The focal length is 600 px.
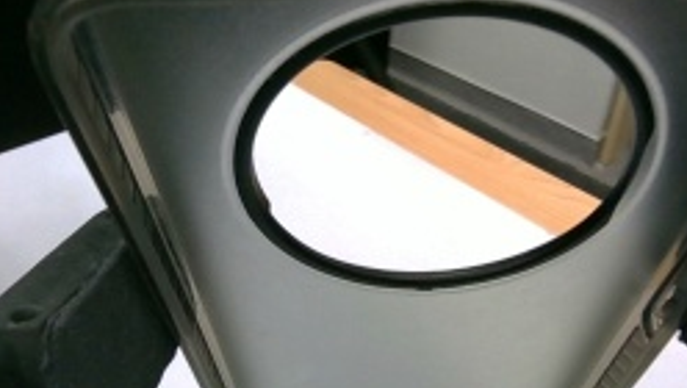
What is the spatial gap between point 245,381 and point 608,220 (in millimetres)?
63

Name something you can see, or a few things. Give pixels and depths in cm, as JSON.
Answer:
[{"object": "phone case", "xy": [472, 225], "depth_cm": 49.2}]

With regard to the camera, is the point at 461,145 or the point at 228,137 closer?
the point at 228,137

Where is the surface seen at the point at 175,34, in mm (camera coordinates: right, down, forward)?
(-15, -14, 54)

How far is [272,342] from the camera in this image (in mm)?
91

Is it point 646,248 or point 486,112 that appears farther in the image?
point 486,112

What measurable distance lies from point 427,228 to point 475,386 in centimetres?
39.1

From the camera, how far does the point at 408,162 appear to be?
1.849 feet

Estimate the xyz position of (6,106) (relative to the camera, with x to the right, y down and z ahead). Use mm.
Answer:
(-537, -140, 990)

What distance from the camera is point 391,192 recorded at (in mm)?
528

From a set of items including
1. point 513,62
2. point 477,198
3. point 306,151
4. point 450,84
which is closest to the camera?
point 477,198

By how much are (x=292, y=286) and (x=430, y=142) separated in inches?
21.50

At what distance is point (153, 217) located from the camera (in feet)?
0.235

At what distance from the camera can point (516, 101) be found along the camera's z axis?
69.17 inches

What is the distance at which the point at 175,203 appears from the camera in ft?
0.230

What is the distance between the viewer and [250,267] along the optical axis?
79 mm

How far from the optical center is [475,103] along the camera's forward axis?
6.039 ft

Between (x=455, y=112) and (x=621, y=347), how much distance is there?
1.783 meters
